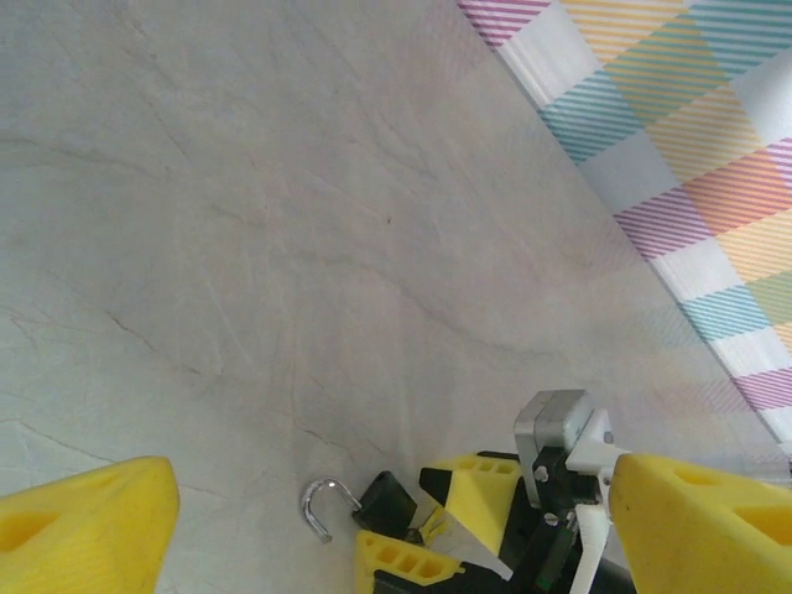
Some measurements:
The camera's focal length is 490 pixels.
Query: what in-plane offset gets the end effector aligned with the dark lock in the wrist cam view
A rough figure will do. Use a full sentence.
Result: You point straight at the dark lock after moving 0.00 meters left and 0.15 meters down.
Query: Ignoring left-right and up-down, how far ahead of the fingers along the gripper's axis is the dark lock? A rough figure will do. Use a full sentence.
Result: Projected onto the approach axis, the distance from the fingertips to the dark lock comes to 0.12 meters.
